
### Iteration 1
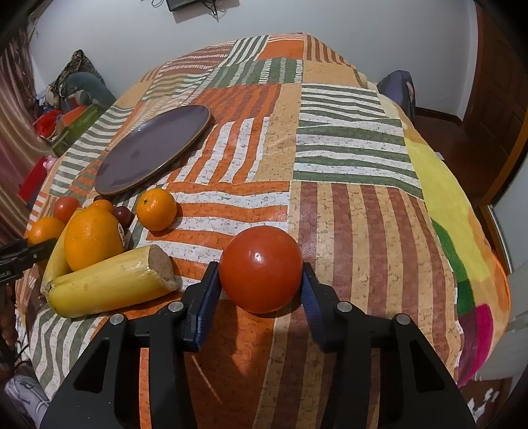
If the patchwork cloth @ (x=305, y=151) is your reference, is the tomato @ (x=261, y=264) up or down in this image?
Down

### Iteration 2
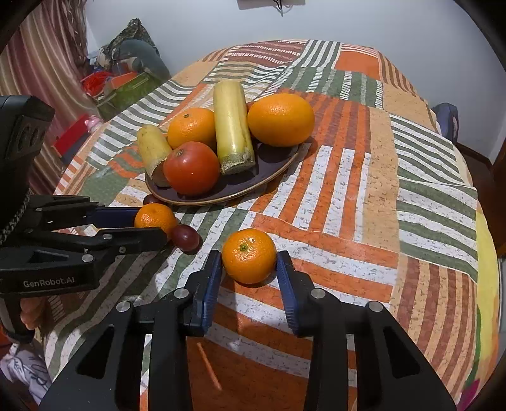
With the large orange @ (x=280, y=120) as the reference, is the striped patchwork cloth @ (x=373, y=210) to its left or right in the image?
Right
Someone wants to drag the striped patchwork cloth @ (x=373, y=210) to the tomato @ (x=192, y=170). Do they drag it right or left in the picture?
Left
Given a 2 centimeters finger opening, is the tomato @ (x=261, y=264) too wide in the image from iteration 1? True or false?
True
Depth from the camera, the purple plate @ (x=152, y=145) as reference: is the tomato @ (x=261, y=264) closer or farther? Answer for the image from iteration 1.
Closer
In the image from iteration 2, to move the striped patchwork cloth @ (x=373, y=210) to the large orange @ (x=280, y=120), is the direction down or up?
Up
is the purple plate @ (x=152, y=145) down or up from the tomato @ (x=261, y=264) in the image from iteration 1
Up
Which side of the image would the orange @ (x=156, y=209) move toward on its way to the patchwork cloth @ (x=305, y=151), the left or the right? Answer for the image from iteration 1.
Right
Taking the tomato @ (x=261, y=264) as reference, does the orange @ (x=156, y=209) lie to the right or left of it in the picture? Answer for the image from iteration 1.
Left
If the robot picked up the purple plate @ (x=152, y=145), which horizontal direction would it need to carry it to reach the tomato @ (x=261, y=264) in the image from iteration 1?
Right
